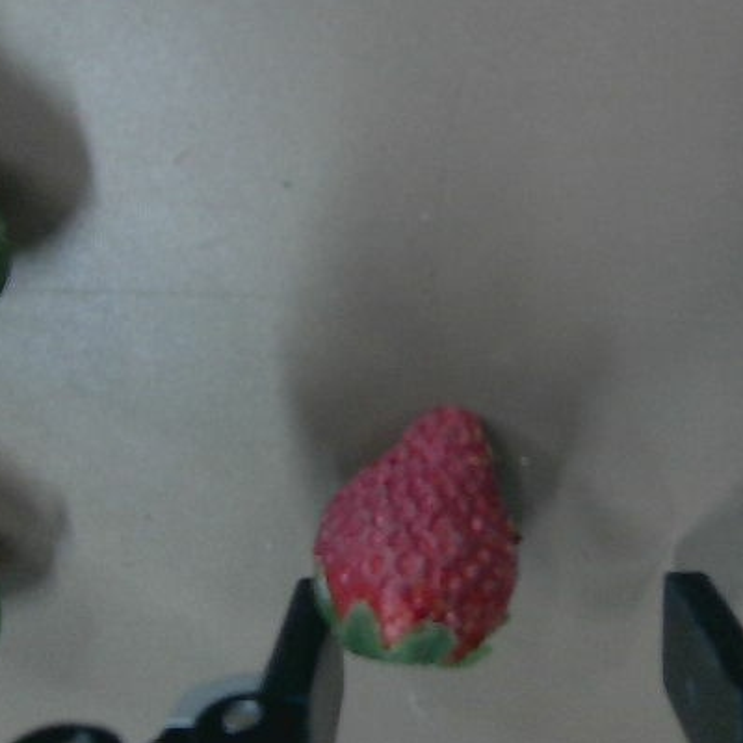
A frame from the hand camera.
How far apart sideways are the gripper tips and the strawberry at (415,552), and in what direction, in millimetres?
I'd say 15 millimetres left.
